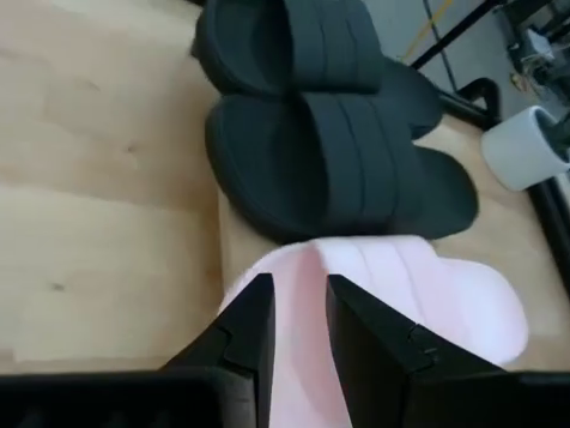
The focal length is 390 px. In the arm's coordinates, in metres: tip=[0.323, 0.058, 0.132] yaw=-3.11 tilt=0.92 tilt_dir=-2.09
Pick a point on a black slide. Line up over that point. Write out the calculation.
Black slide: pixel (325, 174)
Where the gripper would land: (142, 335)
Gap right in the picture: about 0.063 m
Gap up in the picture: about 0.080 m
Picture right, in the arm's axes = (cos(yaw), sin(yaw)) = (cos(-3.11), sin(-3.11)) = (-1.000, -0.032)
Picture up, in the arm's axes = (-sin(yaw), cos(yaw)) = (0.032, -1.000)
Move = gap right * picture right + gap up * picture up = 0.063 * (-1.000, -0.032) + 0.080 * (0.032, -1.000) = (-0.060, -0.082) m
Goal = tip + move = (0.323, 0.058) + (-0.060, -0.082) = (0.263, -0.024) m
Distance to move = sqrt((-0.060)^2 + (-0.082)^2) = 0.102 m
Lined up before moving (within 0.02 m)? 0.102 >= 0.02, so no
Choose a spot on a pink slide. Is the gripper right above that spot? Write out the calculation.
Pink slide: pixel (452, 294)
Where the gripper would land: (142, 335)
Gap right in the picture: about 0.133 m
Gap up in the picture: about 0.019 m
Picture right, in the arm's axes = (cos(yaw), sin(yaw)) = (cos(-3.11), sin(-3.11)) = (-1.000, -0.032)
Picture up, in the arm's axes = (-sin(yaw), cos(yaw)) = (0.032, -1.000)
Move = gap right * picture right + gap up * picture up = 0.133 * (-1.000, -0.032) + 0.019 * (0.032, -1.000) = (-0.132, -0.023) m
Goal = tip + move = (0.323, 0.058) + (-0.132, -0.023) = (0.191, 0.035) m
Distance to move = sqrt((-0.132)^2 + (-0.023)^2) = 0.134 m
Lined up (within 0.02 m)? 0.134 >= 0.02, so no
